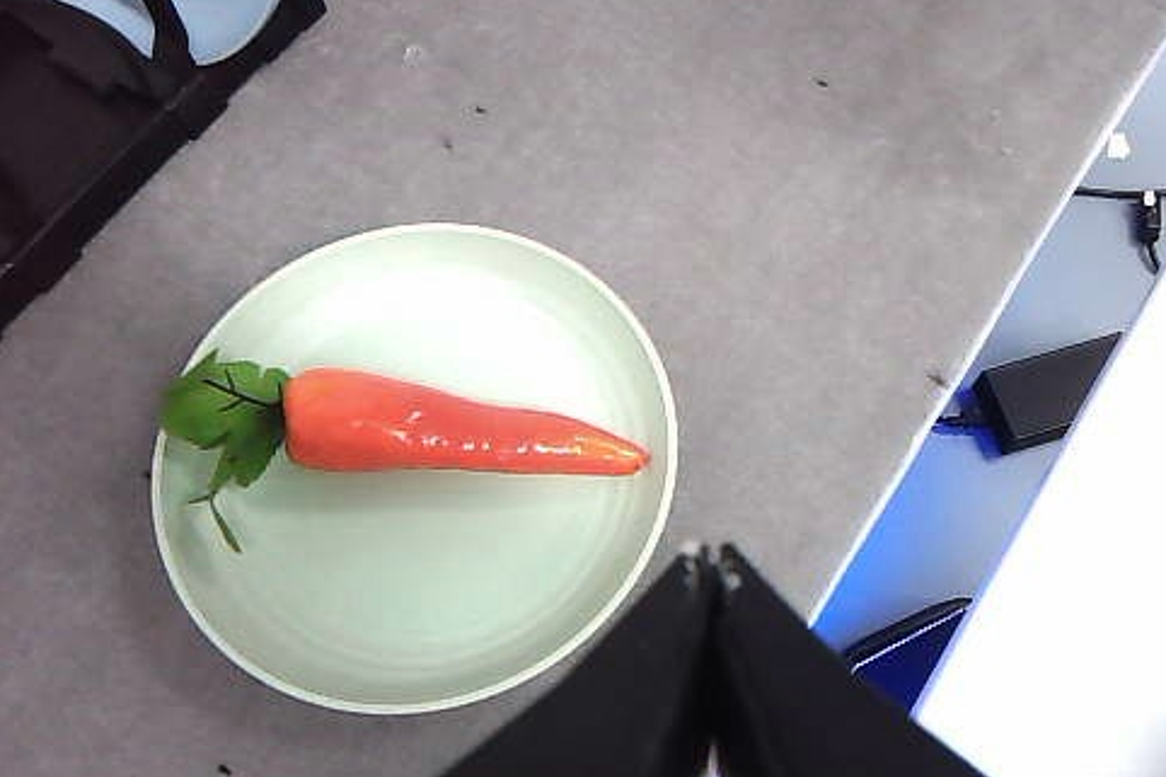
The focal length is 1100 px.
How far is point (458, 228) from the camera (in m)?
0.468
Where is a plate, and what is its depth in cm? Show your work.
Pixel: (383, 589)
Endpoints: (414, 226), (414, 710)
Apparent size = 710 - 226 = 484 px
Actual size ≈ 19.8 cm
Depth = focal length × actual size / apparent size = 1100 × 19.8 / 484 = 45.0 cm
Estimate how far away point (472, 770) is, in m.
0.081
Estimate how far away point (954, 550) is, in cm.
128.5
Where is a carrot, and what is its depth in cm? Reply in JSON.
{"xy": [339, 419], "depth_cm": 41.2}
